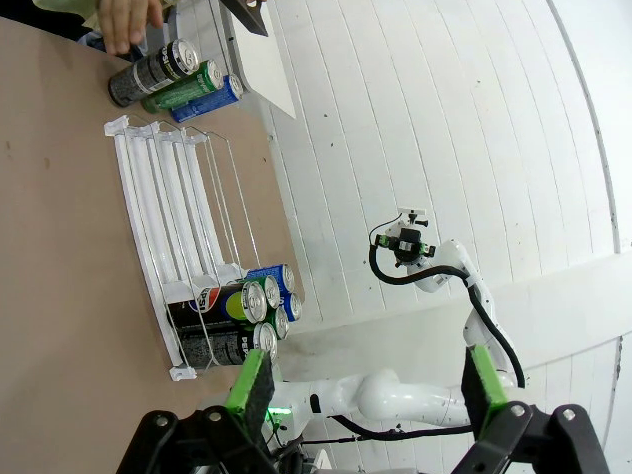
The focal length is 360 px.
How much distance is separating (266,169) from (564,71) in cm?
185.9

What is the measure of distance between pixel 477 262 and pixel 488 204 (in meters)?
0.332

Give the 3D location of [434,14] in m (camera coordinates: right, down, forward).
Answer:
(0.669, -1.285, 1.729)

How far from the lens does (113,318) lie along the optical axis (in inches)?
15.68

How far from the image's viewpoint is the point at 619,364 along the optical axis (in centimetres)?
172.6

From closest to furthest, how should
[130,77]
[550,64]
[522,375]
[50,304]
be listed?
1. [50,304]
2. [130,77]
3. [522,375]
4. [550,64]

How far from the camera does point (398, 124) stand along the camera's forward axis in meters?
1.886

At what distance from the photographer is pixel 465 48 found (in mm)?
1728

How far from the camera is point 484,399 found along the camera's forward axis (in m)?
0.100

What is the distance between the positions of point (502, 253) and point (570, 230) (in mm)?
463

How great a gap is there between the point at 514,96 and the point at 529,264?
96.2cm

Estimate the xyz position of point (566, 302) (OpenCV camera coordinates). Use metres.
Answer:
(1.489, 0.372, 1.765)

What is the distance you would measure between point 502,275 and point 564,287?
1.368ft

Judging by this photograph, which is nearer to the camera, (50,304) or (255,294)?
(50,304)

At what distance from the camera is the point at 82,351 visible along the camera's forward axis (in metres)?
0.337

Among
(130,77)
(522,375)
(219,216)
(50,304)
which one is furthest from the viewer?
(522,375)

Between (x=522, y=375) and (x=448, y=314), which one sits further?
(x=448, y=314)

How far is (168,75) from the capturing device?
42.0 centimetres

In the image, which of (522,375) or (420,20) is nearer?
(522,375)

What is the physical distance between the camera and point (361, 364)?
2.018 metres

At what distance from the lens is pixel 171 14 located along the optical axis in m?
2.044

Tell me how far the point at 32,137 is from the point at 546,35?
7.781 feet

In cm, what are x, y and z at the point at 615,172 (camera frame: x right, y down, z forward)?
(179.4, -41.6, 162.1)
